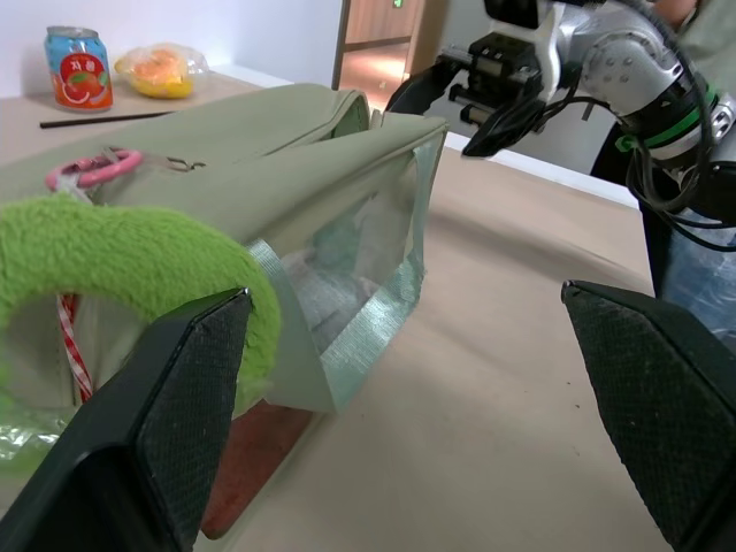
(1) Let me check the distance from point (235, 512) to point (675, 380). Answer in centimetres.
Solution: 19.0 cm
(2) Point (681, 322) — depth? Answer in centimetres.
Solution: 7.3 cm
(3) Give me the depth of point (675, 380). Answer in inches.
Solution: 2.6 in
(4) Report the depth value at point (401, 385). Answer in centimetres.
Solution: 28.1 cm
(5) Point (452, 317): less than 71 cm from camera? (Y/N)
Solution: Y
